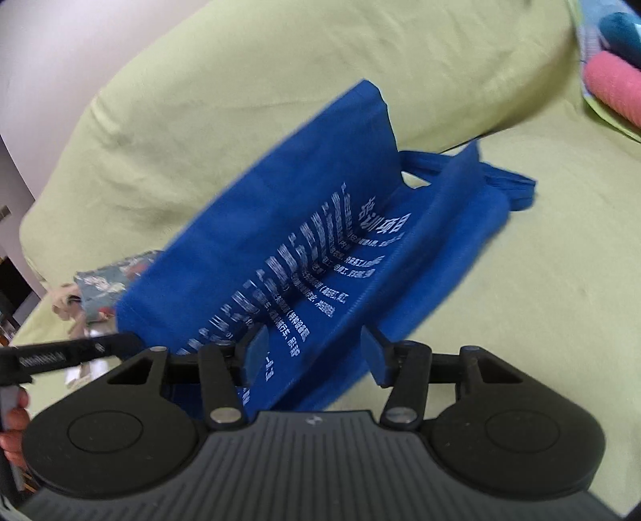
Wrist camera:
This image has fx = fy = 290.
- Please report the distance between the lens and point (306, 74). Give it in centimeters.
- Approx. 38.1 cm.
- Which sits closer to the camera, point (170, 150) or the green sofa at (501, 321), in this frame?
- The green sofa at (501, 321).
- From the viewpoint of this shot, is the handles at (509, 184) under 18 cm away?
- No.
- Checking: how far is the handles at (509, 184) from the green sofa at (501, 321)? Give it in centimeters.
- Approx. 14.9 cm.
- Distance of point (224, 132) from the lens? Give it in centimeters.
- Approx. 44.8 cm.
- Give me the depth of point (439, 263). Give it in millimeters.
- Approx. 225 mm.
